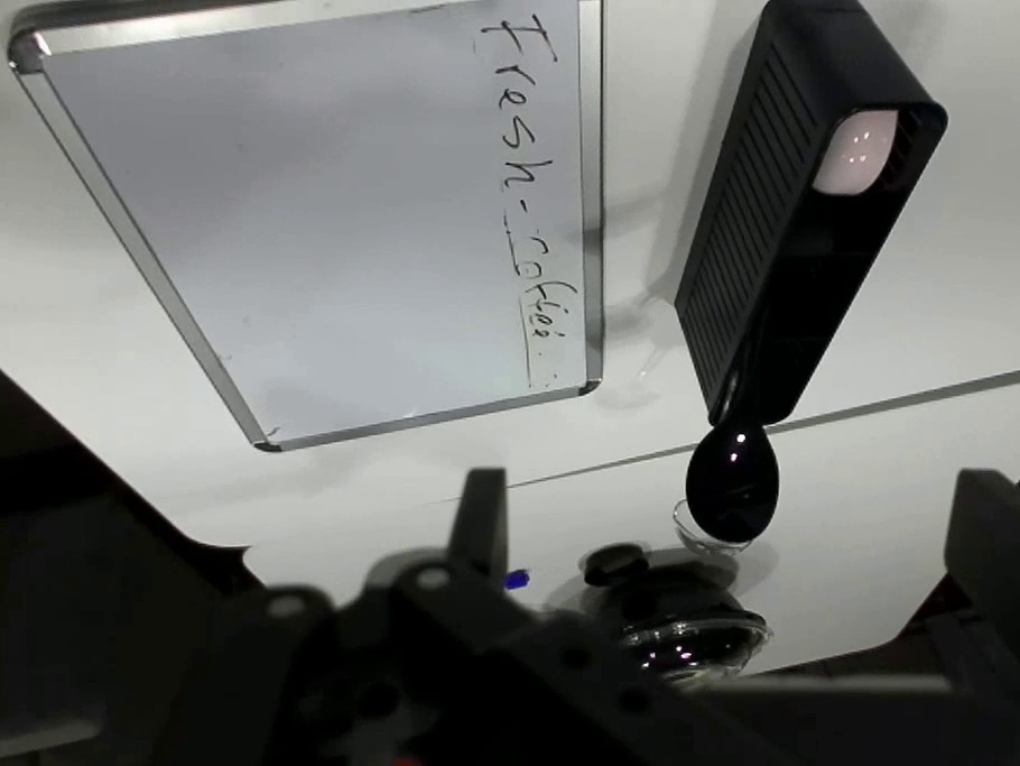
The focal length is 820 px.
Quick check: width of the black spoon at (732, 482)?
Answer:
5.4 cm
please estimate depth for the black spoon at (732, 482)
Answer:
46.3 cm
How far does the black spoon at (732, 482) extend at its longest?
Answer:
7.5 cm
